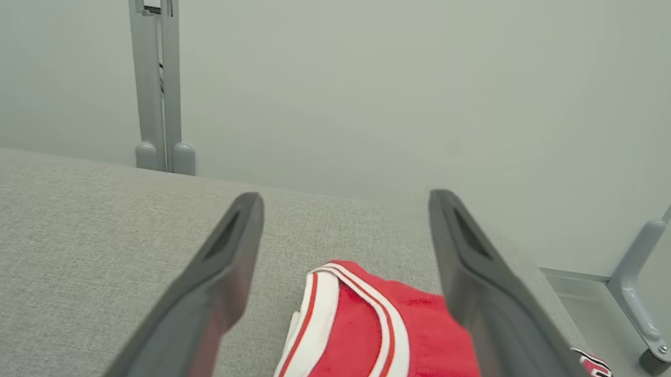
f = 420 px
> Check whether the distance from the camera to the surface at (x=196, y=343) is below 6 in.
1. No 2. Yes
2
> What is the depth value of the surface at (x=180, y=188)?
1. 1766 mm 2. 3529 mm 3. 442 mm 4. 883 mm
3
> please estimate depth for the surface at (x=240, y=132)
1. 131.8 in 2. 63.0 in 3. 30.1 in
3
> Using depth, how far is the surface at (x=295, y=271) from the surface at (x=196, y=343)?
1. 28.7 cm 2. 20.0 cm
1
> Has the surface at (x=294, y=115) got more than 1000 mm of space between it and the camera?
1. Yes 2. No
2
